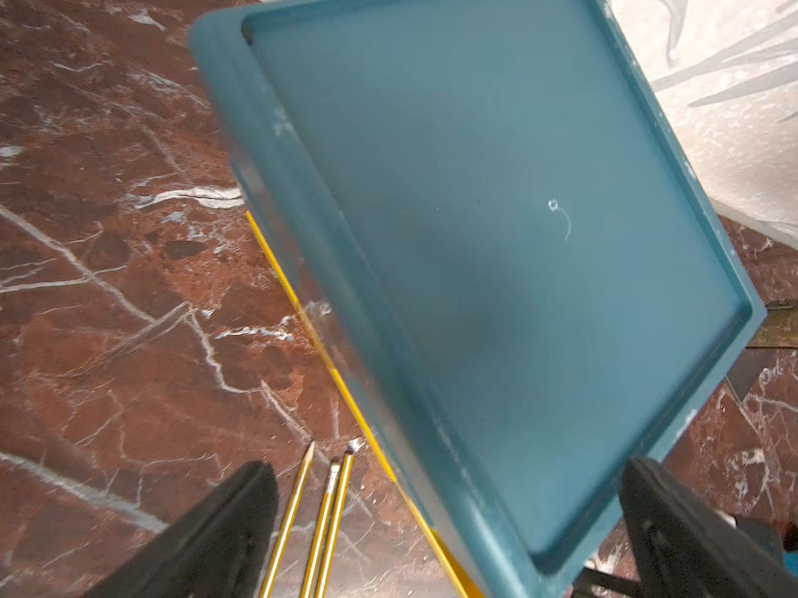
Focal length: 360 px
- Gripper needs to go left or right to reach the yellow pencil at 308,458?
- left
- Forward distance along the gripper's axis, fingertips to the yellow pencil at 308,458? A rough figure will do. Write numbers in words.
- one hundred thirty-seven millimetres
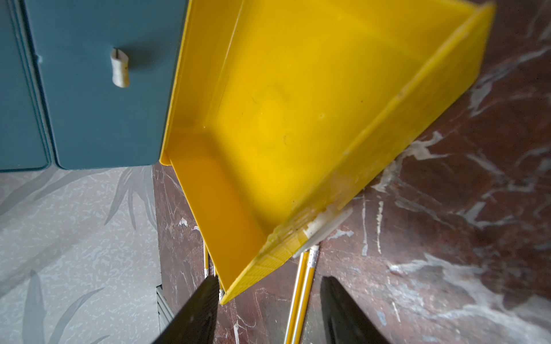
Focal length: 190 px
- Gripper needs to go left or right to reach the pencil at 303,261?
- right
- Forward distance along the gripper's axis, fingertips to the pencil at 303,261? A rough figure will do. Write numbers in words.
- fifty-four millimetres
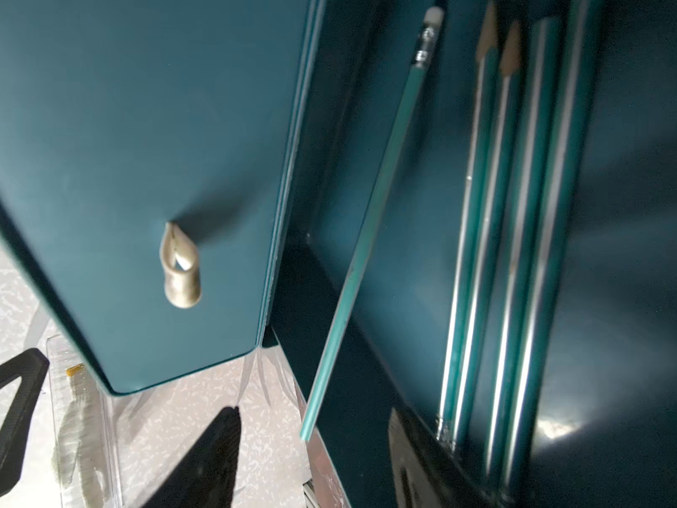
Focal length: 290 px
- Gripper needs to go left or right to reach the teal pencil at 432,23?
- right
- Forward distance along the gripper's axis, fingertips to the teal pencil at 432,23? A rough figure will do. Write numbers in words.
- seventy-four millimetres
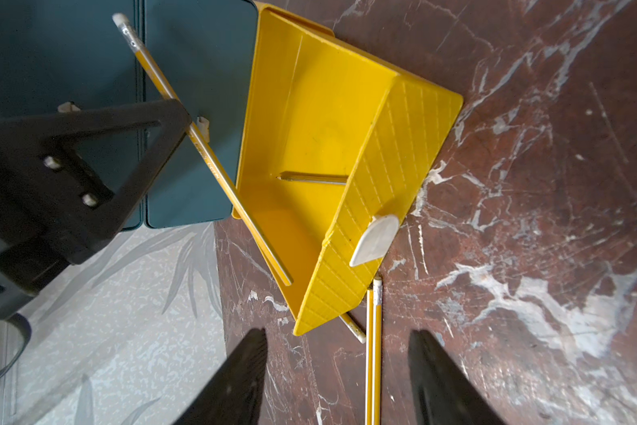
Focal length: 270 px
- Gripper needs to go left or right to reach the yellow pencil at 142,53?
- left
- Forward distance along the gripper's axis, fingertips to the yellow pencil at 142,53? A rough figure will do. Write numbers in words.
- one hundred nine millimetres
